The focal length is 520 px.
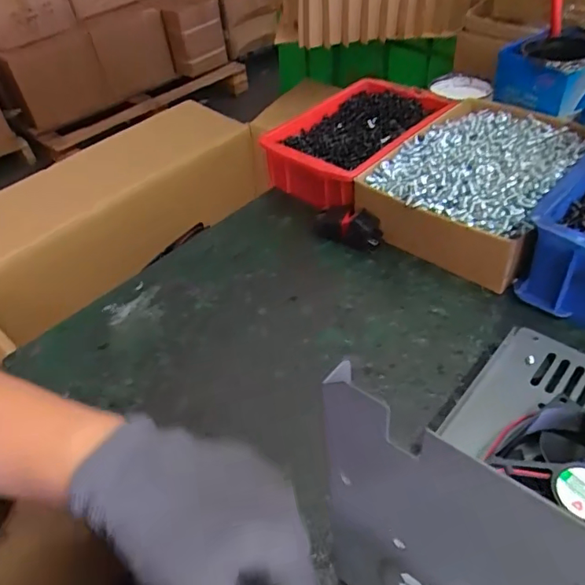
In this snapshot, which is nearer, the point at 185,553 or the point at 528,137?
the point at 185,553

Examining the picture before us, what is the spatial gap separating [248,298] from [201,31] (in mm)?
2327

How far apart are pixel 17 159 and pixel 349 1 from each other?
1.750 meters

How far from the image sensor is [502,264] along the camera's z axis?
431 mm

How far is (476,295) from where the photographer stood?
1.478 ft

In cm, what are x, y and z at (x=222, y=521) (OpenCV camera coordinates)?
(-3.1, 10.1, 23.1)

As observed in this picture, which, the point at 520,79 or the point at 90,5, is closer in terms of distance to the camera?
the point at 520,79

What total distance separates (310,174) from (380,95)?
16.9cm

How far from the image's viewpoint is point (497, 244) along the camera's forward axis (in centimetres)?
42.2

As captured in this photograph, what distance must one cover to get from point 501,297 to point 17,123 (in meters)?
2.200

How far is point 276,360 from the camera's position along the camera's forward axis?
0.418 meters

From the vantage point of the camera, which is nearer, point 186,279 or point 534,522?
point 534,522

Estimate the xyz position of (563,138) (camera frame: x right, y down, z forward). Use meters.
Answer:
(0.266, -0.151, 0.513)

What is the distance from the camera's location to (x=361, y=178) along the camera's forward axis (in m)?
0.492

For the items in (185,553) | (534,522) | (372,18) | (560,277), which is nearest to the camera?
(534,522)

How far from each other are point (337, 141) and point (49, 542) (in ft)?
1.650

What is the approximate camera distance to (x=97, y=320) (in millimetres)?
459

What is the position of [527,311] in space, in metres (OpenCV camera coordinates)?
(0.194, 0.016, 0.431)

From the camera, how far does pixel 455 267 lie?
0.461 metres

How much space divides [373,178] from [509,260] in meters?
0.146

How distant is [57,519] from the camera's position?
1.679ft

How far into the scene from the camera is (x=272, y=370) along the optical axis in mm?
412

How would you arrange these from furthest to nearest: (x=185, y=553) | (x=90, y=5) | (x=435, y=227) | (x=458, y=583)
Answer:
(x=90, y=5)
(x=435, y=227)
(x=185, y=553)
(x=458, y=583)
